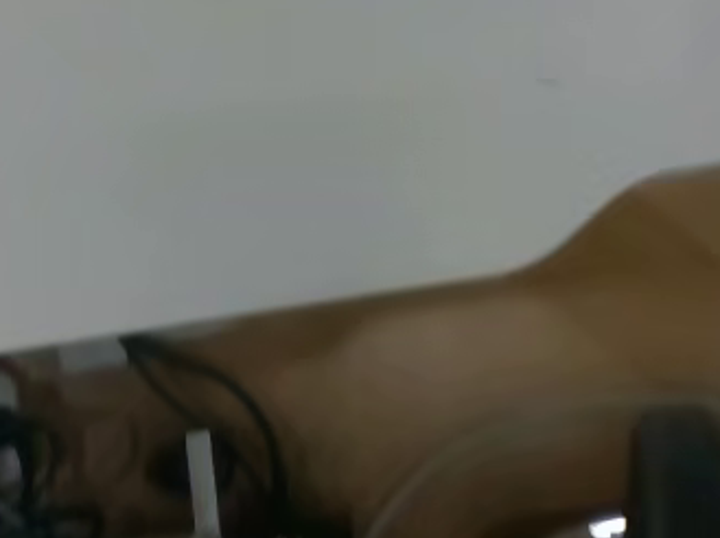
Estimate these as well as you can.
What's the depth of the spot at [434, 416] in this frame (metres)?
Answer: I'd say 1.44 meters.
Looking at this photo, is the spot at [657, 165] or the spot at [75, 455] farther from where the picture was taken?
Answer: Farther: the spot at [75, 455]
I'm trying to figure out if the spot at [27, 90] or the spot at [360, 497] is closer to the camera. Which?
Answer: The spot at [27, 90] is closer.
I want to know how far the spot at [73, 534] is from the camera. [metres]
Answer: Estimated at 1.42 meters.
